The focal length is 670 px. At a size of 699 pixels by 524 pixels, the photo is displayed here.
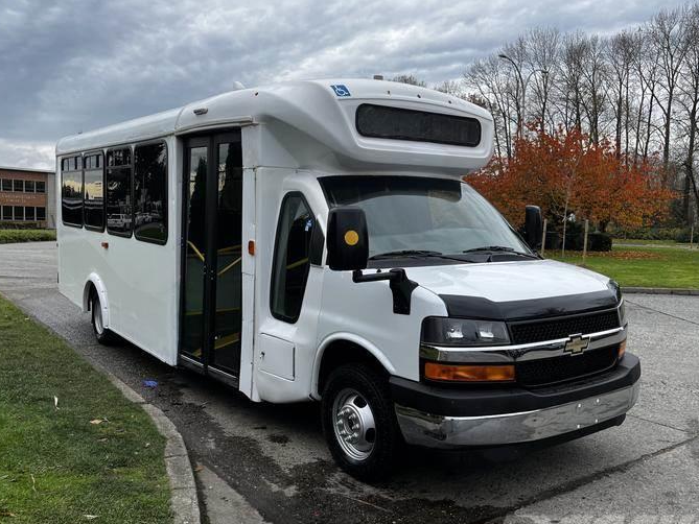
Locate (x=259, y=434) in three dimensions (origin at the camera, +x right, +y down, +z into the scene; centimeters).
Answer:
(-74, 143, 554)

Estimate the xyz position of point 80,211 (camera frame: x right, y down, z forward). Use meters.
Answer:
(-3.71, -0.70, 9.22)

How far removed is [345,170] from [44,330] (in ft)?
20.3

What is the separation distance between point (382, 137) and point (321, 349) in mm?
1642

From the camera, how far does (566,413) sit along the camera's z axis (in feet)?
13.3

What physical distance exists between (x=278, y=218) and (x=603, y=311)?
245 cm

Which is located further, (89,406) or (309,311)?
(89,406)

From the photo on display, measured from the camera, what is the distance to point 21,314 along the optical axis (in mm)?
10418

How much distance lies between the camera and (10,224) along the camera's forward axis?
165ft

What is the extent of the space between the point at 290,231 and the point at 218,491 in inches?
75.9

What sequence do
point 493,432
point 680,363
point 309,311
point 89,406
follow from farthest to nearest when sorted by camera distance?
point 680,363
point 89,406
point 309,311
point 493,432

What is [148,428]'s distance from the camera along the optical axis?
521cm

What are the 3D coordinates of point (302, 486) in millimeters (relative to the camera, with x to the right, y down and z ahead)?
(-316, 1511, 4499)

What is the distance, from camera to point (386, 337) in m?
4.16

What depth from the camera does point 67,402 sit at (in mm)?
5798

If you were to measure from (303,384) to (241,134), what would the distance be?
2077 millimetres

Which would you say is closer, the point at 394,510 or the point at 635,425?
the point at 394,510

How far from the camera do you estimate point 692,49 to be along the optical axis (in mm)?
50340

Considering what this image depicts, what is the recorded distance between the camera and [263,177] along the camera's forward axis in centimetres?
521

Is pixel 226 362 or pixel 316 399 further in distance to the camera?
pixel 226 362

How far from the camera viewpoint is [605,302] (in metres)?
4.38

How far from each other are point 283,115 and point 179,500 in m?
2.76

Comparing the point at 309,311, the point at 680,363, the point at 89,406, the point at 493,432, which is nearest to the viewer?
the point at 493,432
